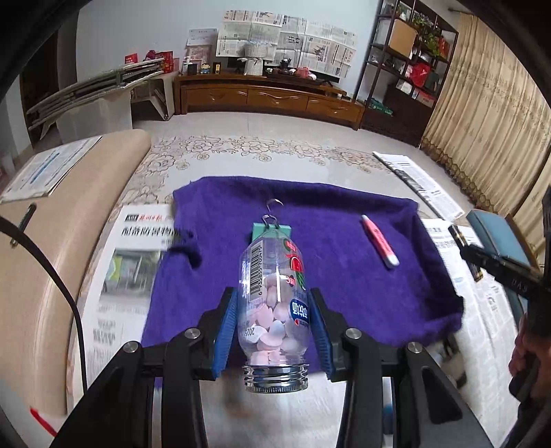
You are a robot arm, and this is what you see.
[request] Which is nearest the camera out of point (148, 296) and point (308, 122)?
1) point (148, 296) 2) point (308, 122)
[reply] 1) point (148, 296)
[request] Is the distance from the camera to point (257, 271) smaller than the distance from the camera to point (140, 136)?
1) No 2) Yes
[reply] 2) Yes
[request] depth of point (382, 134)
1) 225.0 inches 2) 79.5 inches 3) 378.6 inches 4) 133.7 inches
[reply] 2) 79.5 inches
